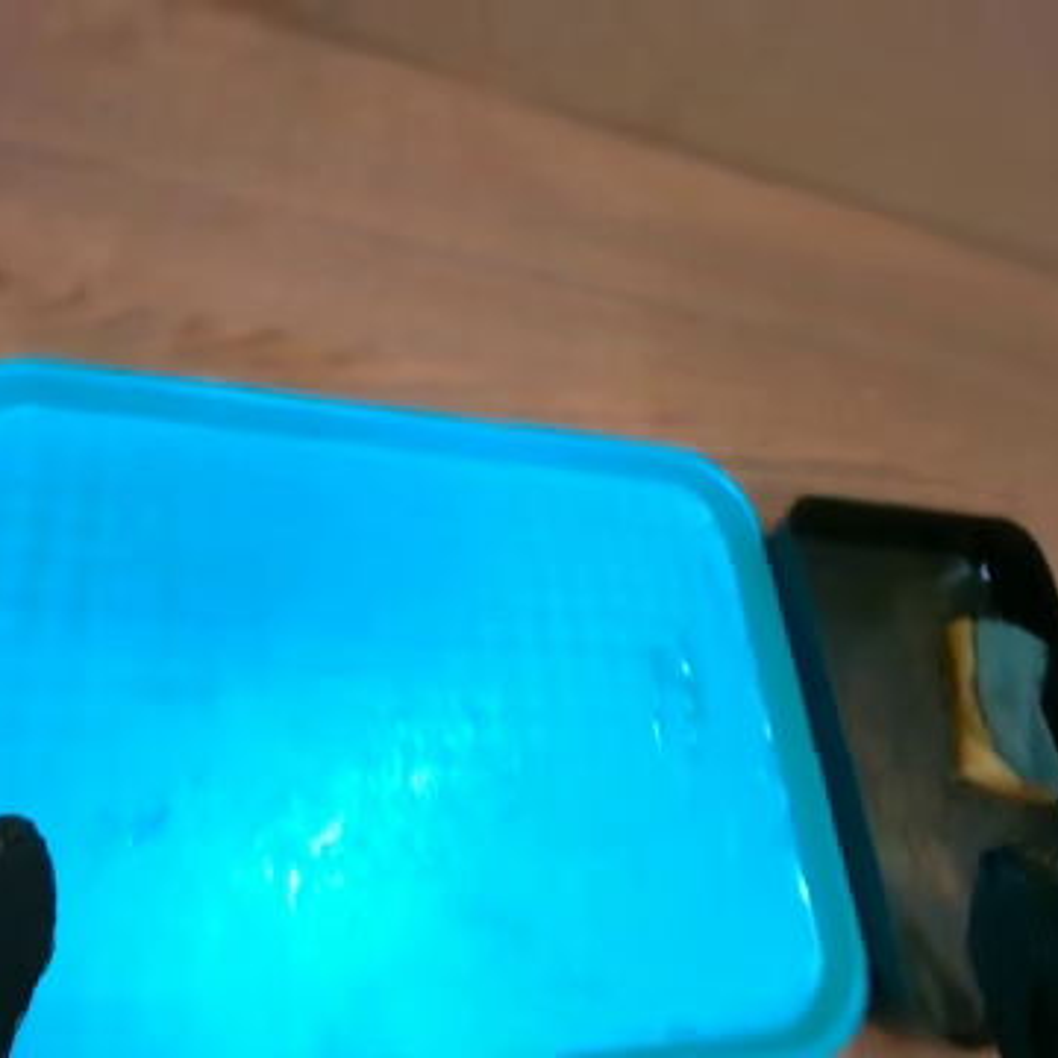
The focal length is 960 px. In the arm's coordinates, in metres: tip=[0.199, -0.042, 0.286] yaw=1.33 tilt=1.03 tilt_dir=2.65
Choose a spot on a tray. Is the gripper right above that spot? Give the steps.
Tray: pixel (348, 650)
Spot straight below the gripper: (189, 1020)
Offset right in the image ~ 0.043 m
Offset up in the image ~ 0.145 m
Image right, in the arm's axes = (cos(yaw), sin(yaw)) = (cos(1.33), sin(1.33)) = (0.238, 0.971)
Image up, in the arm's axes = (-sin(yaw), cos(yaw)) = (-0.971, 0.238)
Move = offset right * image right + offset up * image up = 0.043 * (0.238, 0.971) + 0.145 * (-0.971, 0.238) = (-0.131, 0.076) m
New position = tip + move = (0.199, -0.042) + (-0.131, 0.076) = (0.068, 0.034) m
Length of the move = sqrt((-0.131)**2 + 0.076**2) = 0.151 m
Lined up (within 0.02 m)? 0.151 >= 0.02, so no
